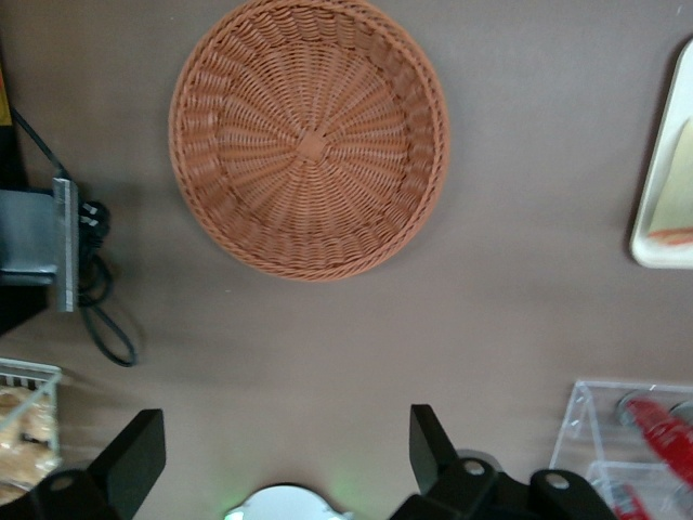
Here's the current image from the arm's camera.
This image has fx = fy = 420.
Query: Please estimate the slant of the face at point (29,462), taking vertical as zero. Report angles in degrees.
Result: 70°
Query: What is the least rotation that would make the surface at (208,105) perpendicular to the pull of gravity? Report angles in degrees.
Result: 54°
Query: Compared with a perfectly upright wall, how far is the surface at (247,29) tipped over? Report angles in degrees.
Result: 30°
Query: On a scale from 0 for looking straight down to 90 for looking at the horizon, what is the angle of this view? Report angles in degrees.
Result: 19°
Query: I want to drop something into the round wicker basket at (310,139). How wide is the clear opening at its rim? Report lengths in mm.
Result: 275 mm
